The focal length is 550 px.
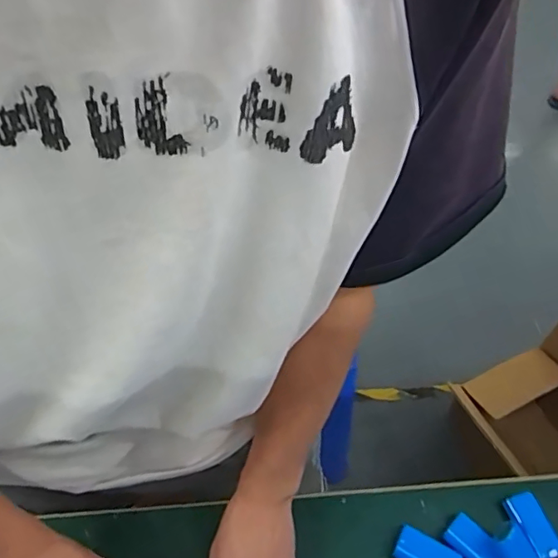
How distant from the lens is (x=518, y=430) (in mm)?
1262

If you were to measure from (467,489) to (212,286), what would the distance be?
0.472 m

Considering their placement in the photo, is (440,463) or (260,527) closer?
(260,527)

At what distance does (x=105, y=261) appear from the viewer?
0.880 feet

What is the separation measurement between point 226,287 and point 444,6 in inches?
6.41

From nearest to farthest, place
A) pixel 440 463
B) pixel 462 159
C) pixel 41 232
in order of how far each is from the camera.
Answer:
pixel 41 232, pixel 462 159, pixel 440 463

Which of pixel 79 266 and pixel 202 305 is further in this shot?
pixel 202 305

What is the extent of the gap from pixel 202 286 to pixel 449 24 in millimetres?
165

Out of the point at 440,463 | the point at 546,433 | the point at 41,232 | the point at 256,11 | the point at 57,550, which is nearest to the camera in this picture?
the point at 256,11

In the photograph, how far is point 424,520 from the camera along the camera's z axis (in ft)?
1.918

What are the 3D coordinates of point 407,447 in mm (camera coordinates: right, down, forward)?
(336, 442, 1404)

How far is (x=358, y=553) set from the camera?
0.573 m

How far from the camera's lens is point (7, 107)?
19.9 centimetres

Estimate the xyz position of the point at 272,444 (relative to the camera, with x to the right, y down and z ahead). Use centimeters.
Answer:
(-0.5, 14.5, 47.5)

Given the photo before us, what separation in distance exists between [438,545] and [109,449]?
35.2cm

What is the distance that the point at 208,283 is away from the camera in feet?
0.942

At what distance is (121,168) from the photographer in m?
0.229

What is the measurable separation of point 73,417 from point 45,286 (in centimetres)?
10.6

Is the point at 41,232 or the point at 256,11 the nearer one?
the point at 256,11

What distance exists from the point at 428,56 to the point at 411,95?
1.7 cm

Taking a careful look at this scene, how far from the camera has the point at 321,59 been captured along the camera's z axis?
0.690 feet

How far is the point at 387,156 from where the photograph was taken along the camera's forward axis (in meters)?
0.264

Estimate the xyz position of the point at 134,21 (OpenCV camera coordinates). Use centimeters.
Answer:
(-4.7, -8.3, 18.3)
